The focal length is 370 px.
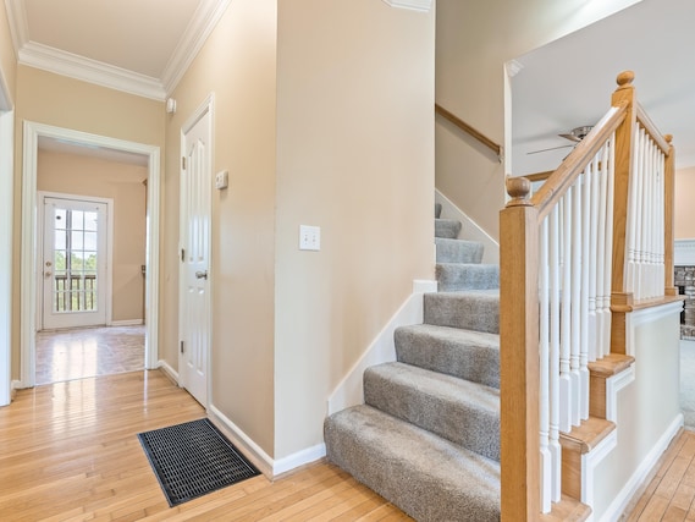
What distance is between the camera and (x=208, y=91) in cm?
261

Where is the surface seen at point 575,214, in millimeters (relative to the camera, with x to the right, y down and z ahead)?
(832, -169, 1319)

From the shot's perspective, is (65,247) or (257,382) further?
(65,247)

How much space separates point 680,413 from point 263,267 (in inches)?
112

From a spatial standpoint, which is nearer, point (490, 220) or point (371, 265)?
point (371, 265)

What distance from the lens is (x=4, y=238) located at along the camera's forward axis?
2693 mm

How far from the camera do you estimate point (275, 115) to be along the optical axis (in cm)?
178

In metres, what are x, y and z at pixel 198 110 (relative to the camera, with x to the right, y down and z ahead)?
(-1.11, -1.12, 2.74)

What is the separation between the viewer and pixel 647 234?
1903mm

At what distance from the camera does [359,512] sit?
150 cm

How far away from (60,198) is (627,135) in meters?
6.96

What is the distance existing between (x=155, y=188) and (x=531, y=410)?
361 centimetres

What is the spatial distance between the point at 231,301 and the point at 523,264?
1.67 m

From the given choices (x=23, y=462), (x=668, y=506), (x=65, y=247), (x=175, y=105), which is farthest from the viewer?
(x=65, y=247)

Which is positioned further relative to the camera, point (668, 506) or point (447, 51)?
point (447, 51)

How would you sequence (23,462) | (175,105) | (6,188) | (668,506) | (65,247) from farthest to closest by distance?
(65,247) > (175,105) > (6,188) > (23,462) > (668,506)

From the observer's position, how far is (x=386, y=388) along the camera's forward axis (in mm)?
1905

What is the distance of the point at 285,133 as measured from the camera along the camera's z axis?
180 cm

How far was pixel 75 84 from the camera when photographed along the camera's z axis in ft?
10.5

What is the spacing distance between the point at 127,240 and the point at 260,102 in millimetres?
5523

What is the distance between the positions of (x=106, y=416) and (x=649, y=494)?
309cm

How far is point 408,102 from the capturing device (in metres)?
2.39

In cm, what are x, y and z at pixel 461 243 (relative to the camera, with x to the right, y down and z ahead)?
(93, -14, 297)
